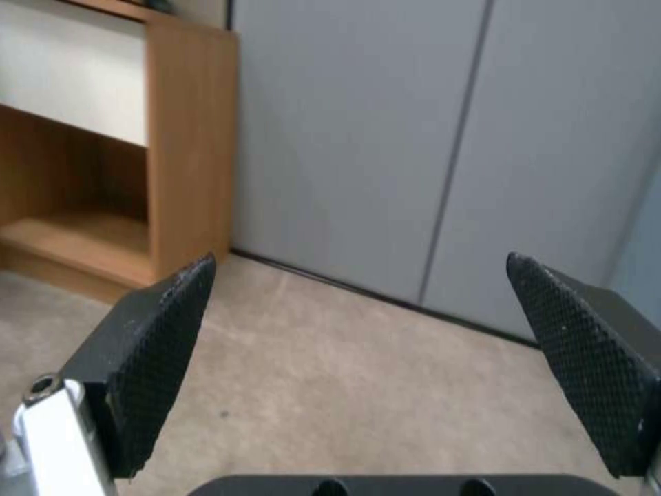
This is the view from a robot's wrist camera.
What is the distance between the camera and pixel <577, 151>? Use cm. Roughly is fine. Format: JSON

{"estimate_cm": 71}

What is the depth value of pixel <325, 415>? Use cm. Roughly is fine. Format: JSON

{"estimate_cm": 58}

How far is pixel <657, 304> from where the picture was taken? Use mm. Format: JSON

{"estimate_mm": 625}

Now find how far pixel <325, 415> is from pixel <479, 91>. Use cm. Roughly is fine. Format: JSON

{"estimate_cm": 59}

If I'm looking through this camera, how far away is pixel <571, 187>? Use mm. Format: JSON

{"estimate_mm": 733}

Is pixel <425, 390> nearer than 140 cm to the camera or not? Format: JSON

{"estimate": true}

